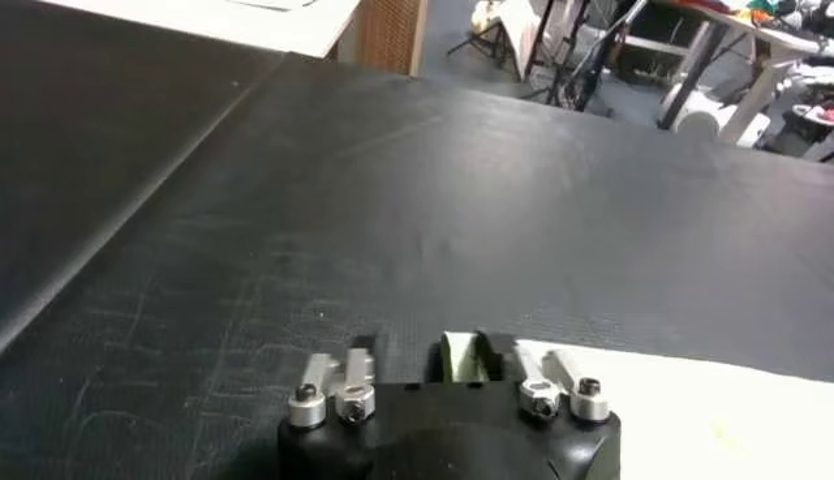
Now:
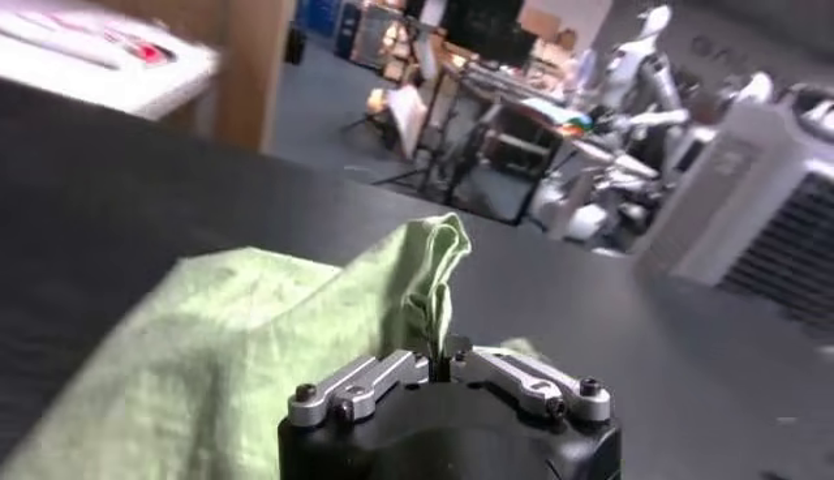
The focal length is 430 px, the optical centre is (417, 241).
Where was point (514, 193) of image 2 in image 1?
[645, 107]
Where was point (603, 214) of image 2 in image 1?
[768, 120]
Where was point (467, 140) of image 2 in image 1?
[599, 48]
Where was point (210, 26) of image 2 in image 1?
out of view
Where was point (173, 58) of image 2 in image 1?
out of view
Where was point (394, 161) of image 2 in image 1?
[507, 82]
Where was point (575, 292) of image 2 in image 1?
out of view
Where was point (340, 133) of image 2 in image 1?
[445, 56]
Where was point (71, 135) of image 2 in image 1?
[282, 87]
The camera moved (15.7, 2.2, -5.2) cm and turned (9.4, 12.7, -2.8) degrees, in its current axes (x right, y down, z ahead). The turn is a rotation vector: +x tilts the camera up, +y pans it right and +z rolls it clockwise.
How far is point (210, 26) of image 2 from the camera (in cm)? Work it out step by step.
Same point in image 1: out of view, so can't triangulate
Estimated depth ≈ 122.9 cm
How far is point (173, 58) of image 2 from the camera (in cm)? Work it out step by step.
Same point in image 1: out of view, so can't triangulate
Estimated depth ≈ 80.4 cm
